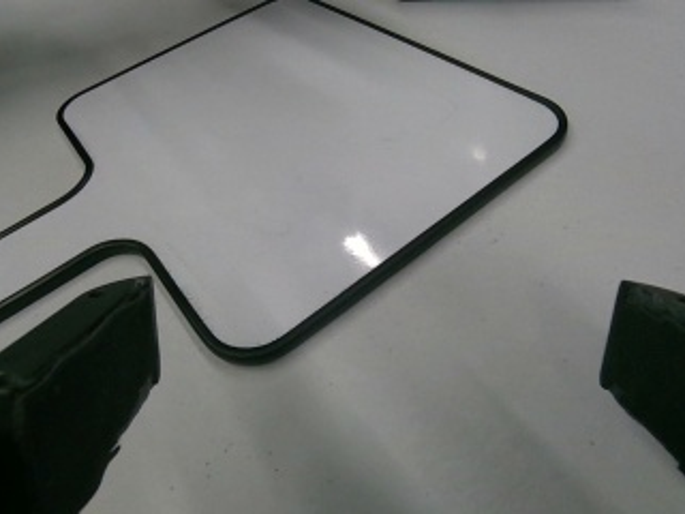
<question>Is the surface at <660, 97> or the surface at <82, 416> the nearer one?</question>
<answer>The surface at <82, 416>.</answer>
<question>What's the camera's distance to the surface at <399, 281>? (Unit: millimetres) A rough figure will do.</question>
<answer>Roughly 153 mm.</answer>
<question>Guess how far the surface at <600, 247> is from the lens. (Unit: millimetres) A rough figure will do.</question>
<answer>Roughly 151 mm.</answer>
<question>Find out if the surface at <581, 200> is farther than 240 mm from the camera</question>
<answer>No.</answer>
<question>How far away from the viewer does the surface at <155, 442> sit? (Unit: millimetres) A rough figure will do.</question>
<answer>Roughly 131 mm.</answer>
<question>Is the surface at <594, 288> less than 70 mm out from the lens?</question>
<answer>No.</answer>
<question>Now find how far the surface at <660, 97> is from the surface at <82, 416>. (Unit: millimetres) A rough figure will do.</question>
<answer>Roughly 225 mm.</answer>
